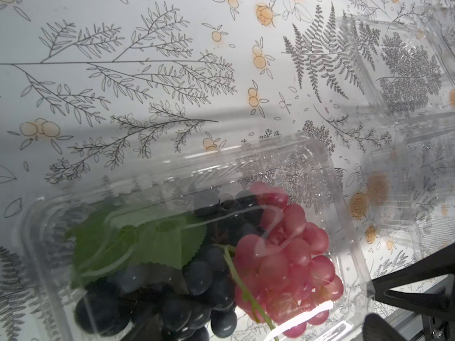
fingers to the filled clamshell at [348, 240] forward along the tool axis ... 0.151 m.
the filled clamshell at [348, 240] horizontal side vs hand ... Right.
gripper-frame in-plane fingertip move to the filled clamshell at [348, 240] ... 0.104 m to the right and 0.074 m down.
